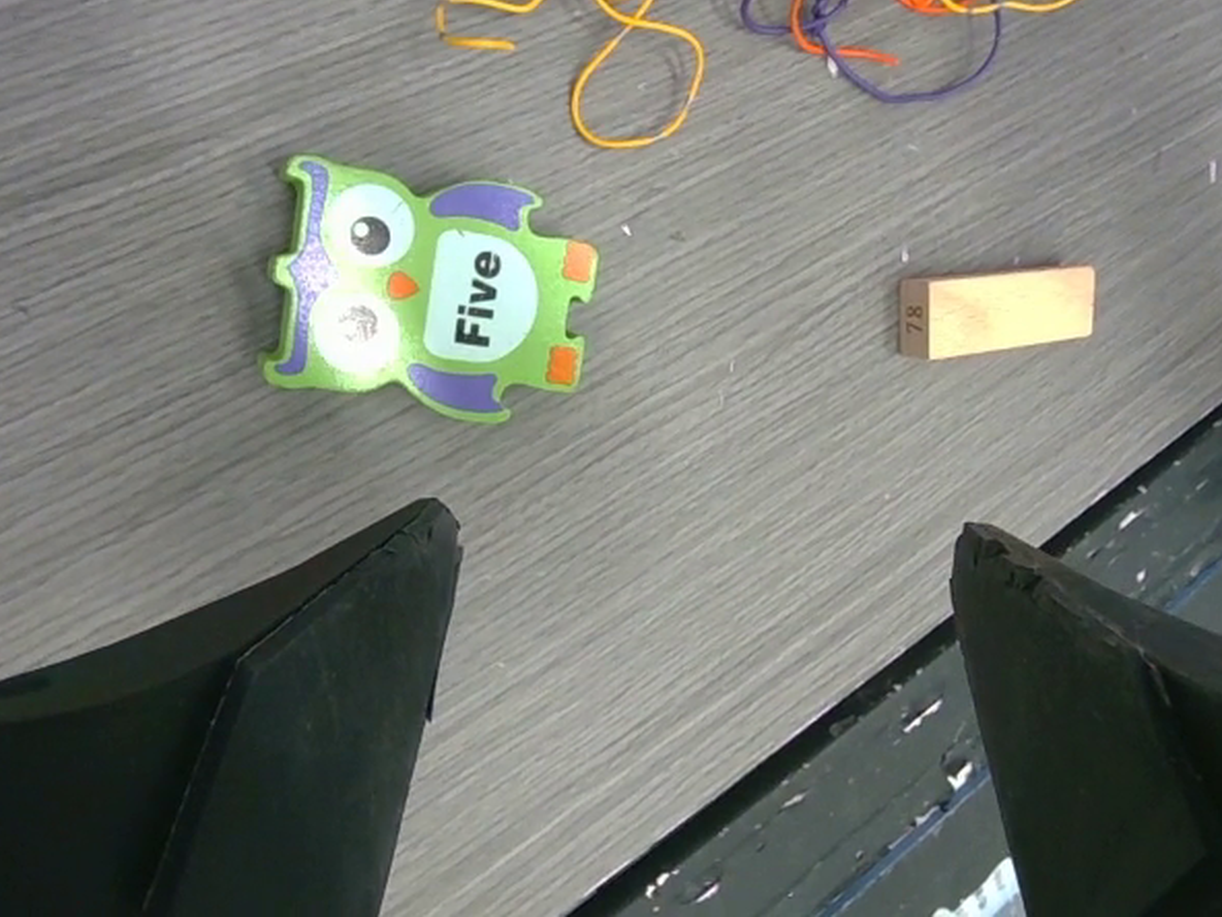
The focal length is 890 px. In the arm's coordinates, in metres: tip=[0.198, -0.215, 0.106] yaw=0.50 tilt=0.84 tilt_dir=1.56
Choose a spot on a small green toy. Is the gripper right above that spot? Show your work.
Small green toy: at (432, 288)
Where the gripper would land: (528, 442)
Gap right in the picture ≈ -0.026 m
Gap up in the picture ≈ 0.040 m
Picture right, in the arm's axes = (cos(yaw), sin(yaw)) = (cos(0.50), sin(0.50)) = (0.878, 0.479)
Picture up, in the arm's axes = (-sin(yaw), cos(yaw)) = (-0.479, 0.878)
Move = gap right × picture right + gap up × picture up = -0.026 × (0.878, 0.479) + 0.040 × (-0.479, 0.878) = (-0.042, 0.023) m
New position = tip + move = (0.198, -0.215) + (-0.042, 0.023) = (0.156, -0.192) m
Length of the move = √((-0.042)² + 0.023²) = 0.048 m
Lined up (within 0.02 m)? 0.048 ≥ 0.02, so no
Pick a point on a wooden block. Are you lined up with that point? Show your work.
Wooden block: at (985, 312)
Where the gripper would land: (528, 442)
Gap right in the picture ≈ 0.146 m
Gap up in the picture ≈ 0.032 m
Picture right, in the arm's axes = (cos(yaw), sin(yaw)) = (cos(0.50), sin(0.50)) = (0.878, 0.479)
Picture up, in the arm's axes = (-sin(yaw), cos(yaw)) = (-0.479, 0.878)
Move = gap right × picture right + gap up × picture up = 0.146 × (0.878, 0.479) + 0.032 × (-0.479, 0.878) = (0.113, 0.098) m
New position = tip + move = (0.198, -0.215) + (0.113, 0.098) = (0.311, -0.117) m
Length of the move = √(0.113² + 0.098²) = 0.150 m
Lined up (within 0.02 m)? 0.150 ≥ 0.02, so no
